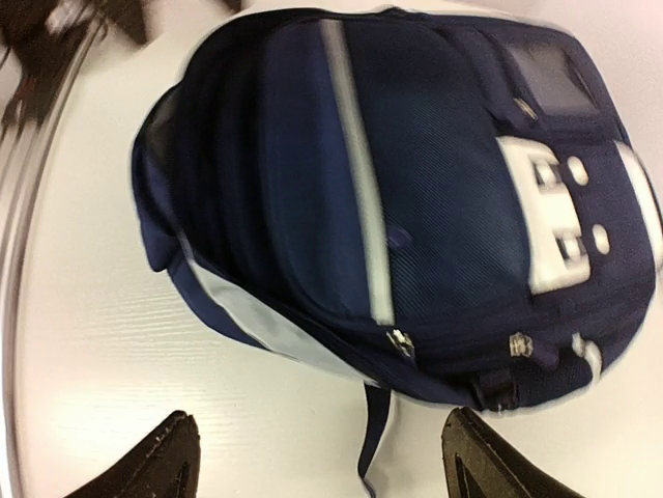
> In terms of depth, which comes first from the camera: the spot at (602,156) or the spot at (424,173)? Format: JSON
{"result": "spot at (424,173)"}
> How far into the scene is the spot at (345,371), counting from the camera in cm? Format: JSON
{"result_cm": 19.7}
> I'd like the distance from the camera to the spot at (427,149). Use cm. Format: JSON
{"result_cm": 20.8}
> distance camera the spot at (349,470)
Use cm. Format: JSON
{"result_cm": 22.5}
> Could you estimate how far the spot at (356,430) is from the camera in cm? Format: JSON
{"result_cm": 23.7}
